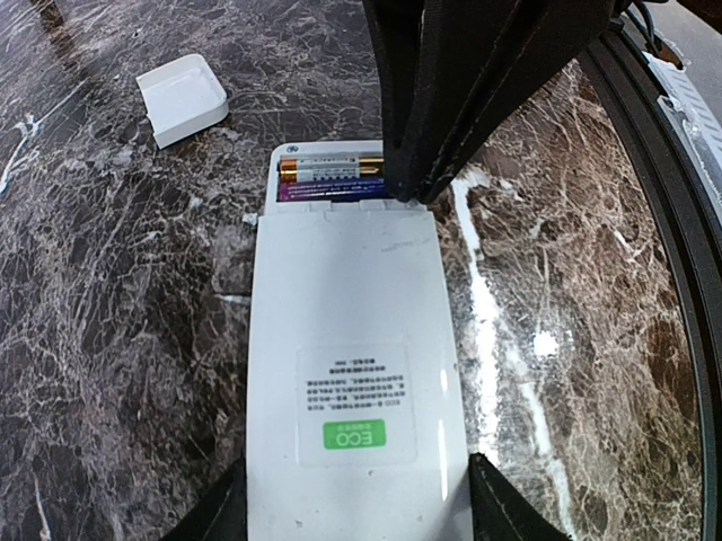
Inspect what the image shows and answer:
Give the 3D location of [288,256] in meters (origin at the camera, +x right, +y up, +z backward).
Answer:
(-0.018, 0.004, -0.108)

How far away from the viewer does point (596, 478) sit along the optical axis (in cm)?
9.5

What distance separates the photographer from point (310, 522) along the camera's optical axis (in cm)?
7.7

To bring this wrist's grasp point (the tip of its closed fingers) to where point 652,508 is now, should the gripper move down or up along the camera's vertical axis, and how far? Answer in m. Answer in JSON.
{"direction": "down", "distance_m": 0.028}

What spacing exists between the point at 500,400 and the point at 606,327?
5.2 cm

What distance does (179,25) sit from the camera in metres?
0.203

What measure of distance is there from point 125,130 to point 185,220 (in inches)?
2.85

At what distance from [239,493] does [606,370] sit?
12.1cm

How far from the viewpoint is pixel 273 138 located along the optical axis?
15.2 centimetres

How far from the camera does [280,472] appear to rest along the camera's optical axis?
0.269 feet

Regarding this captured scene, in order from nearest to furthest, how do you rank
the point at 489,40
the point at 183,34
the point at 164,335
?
the point at 489,40, the point at 164,335, the point at 183,34

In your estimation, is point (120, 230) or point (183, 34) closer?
point (120, 230)

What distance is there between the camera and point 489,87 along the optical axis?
0.082m

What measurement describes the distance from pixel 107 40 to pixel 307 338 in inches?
10.46

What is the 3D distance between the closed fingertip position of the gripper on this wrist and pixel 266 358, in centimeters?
4.0

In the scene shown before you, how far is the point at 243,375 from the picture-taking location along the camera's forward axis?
0.110 metres

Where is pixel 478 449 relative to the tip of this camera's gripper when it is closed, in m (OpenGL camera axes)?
(0.035, 0.002, -0.009)

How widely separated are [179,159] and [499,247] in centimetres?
13.1

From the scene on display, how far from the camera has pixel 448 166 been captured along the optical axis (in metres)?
0.100

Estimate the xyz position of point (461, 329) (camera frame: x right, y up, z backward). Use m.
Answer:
(0.035, -0.018, -0.117)

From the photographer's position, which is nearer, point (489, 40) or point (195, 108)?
point (489, 40)

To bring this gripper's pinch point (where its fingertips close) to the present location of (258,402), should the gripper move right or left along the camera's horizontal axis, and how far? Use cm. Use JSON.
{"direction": "left", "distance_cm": 2.5}

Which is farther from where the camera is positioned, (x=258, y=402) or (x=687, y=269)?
(x=687, y=269)

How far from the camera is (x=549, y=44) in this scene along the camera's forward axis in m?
0.069

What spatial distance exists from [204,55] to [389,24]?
5.29 inches

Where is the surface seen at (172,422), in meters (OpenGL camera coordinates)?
(-0.054, -0.045, -0.102)

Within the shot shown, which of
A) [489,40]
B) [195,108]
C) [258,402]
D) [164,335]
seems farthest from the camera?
[195,108]
